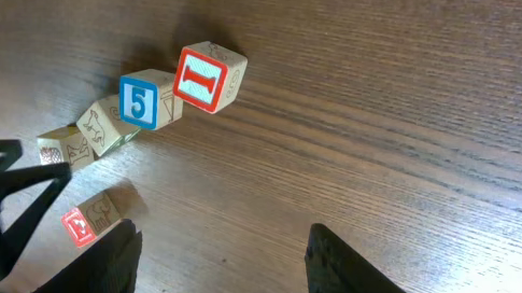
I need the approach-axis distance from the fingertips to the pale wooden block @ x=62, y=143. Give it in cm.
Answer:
16.0 cm
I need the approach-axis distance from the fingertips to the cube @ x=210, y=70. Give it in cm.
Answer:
11.1 cm
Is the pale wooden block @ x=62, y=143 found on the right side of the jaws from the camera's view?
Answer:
no
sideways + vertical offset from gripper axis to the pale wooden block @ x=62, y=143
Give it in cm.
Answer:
left by 12.2 cm / down by 6.2 cm
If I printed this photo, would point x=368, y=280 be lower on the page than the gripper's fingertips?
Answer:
yes
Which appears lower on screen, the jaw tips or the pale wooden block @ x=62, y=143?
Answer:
the jaw tips
